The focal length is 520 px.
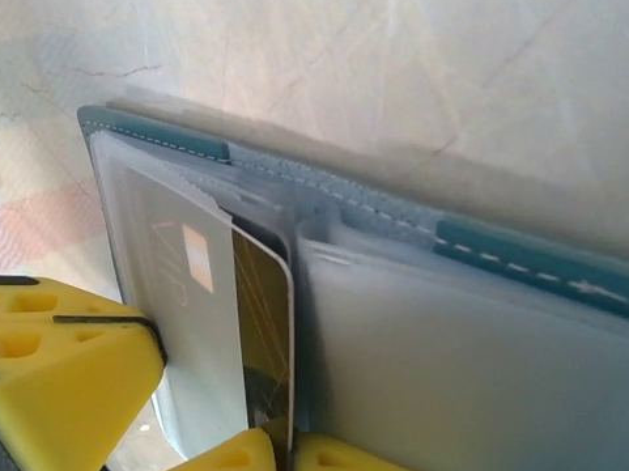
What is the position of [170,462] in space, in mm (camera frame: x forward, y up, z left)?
(199, -92, 58)

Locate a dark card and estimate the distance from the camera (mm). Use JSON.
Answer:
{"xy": [262, 322], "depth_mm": 84}

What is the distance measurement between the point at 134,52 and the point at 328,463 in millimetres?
86

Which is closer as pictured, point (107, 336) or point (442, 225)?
point (442, 225)

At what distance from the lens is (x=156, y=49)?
0.320ft

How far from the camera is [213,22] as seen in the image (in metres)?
0.083

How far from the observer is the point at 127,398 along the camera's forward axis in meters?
0.112

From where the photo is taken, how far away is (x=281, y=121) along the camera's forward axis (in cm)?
8.0

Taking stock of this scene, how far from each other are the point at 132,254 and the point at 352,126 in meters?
0.072

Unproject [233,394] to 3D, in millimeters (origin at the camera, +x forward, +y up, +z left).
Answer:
(102, -32, 16)

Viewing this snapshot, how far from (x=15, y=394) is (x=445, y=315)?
0.078 meters

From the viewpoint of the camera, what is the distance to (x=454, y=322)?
0.206 feet

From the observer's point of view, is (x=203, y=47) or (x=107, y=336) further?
(x=107, y=336)

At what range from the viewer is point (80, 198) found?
0.523 feet

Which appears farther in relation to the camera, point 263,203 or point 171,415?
point 171,415

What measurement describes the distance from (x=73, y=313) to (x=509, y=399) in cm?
9.7

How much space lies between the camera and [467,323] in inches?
2.43

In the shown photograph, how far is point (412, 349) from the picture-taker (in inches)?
2.67
